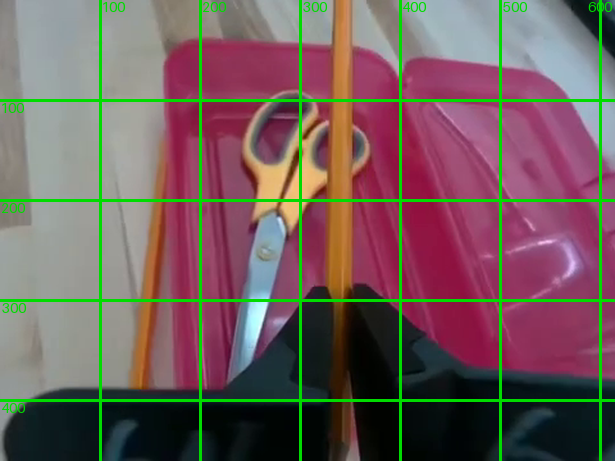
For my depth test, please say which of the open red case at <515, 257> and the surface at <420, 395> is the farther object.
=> The open red case at <515, 257>
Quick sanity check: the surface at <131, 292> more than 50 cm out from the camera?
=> No
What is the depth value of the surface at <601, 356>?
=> Around 26.4 cm
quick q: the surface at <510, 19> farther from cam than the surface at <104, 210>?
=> Yes
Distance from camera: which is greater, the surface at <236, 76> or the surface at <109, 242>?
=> The surface at <236, 76>
